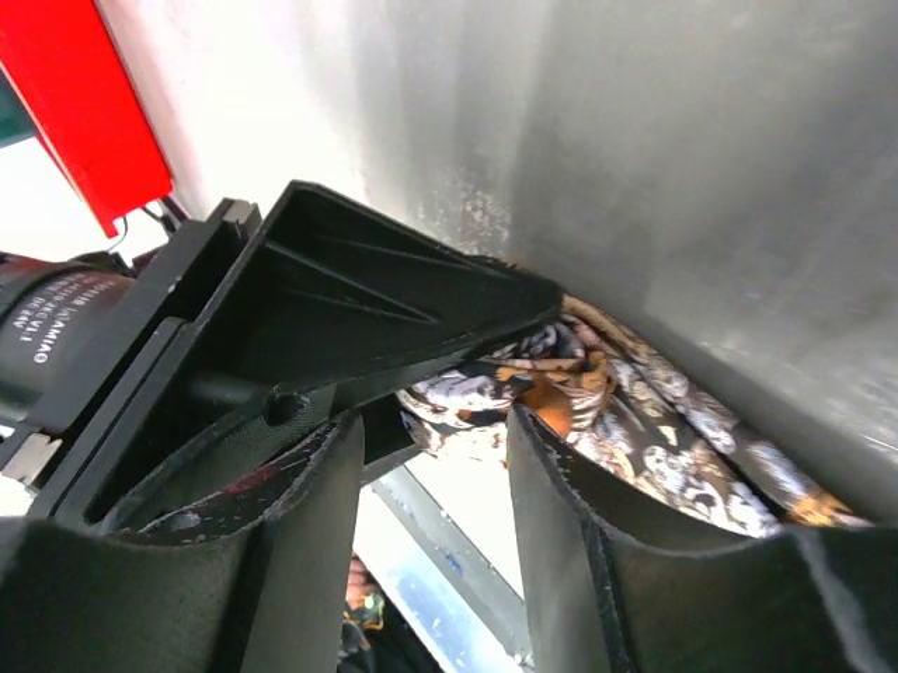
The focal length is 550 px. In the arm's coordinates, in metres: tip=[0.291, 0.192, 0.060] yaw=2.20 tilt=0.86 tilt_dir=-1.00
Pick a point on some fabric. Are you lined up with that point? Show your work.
Fabric: at (599, 386)
Where the gripper would land, going straight down: (435, 415)
Gap right in the image ≈ 0.026 m
Gap up in the image ≈ 0.009 m
Image right, in the arm's axes = (cos(yaw), sin(yaw)) = (cos(2.20), sin(2.20)) = (-0.589, 0.808)
Image up, in the arm's axes = (-sin(yaw), cos(yaw)) = (-0.808, -0.589)
Move = gap right · image right + gap up · image up = 0.026 · (-0.589, 0.808) + 0.009 · (-0.808, -0.589) = (-0.023, 0.016) m
New position = tip + move = (0.291, 0.192) + (-0.023, 0.016) = (0.268, 0.208) m
Length of the move = √((-0.023)² + 0.016²) = 0.028 m
Lined up (within 0.02 m)? 0.028 ≥ 0.02, so no
